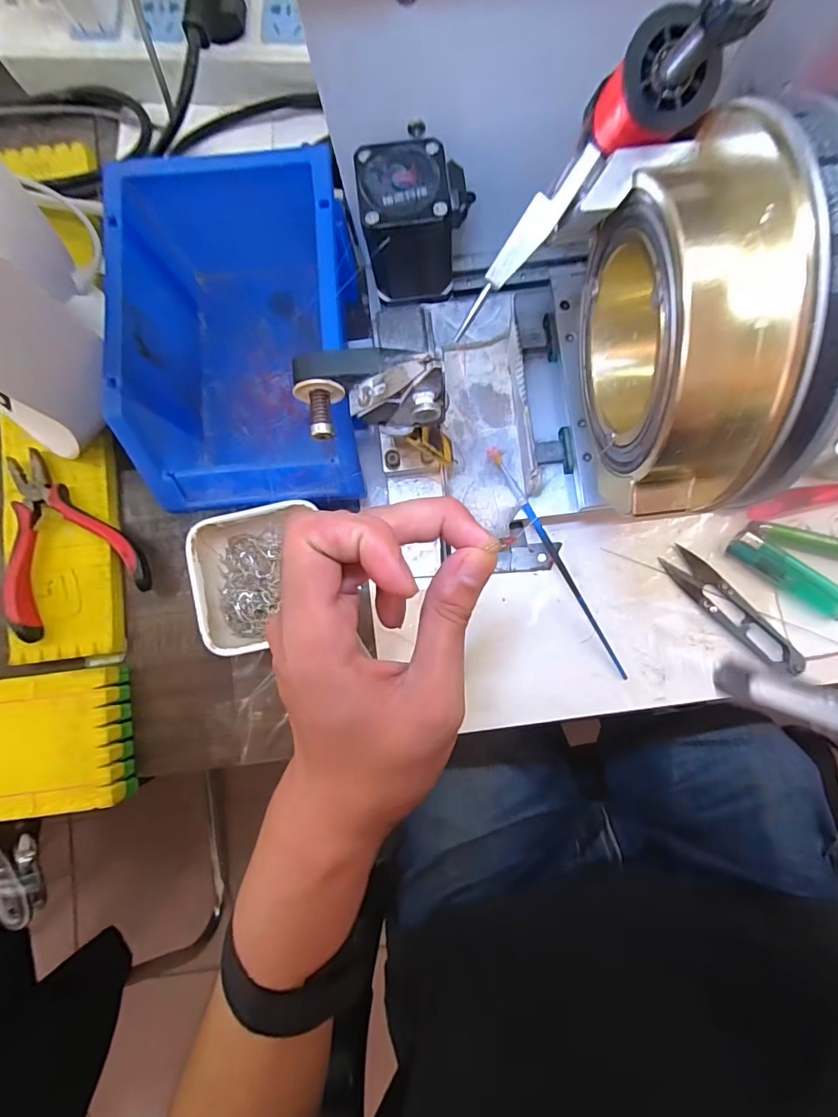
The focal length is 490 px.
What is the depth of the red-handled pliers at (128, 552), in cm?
30.1
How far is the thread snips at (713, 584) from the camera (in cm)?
30.4
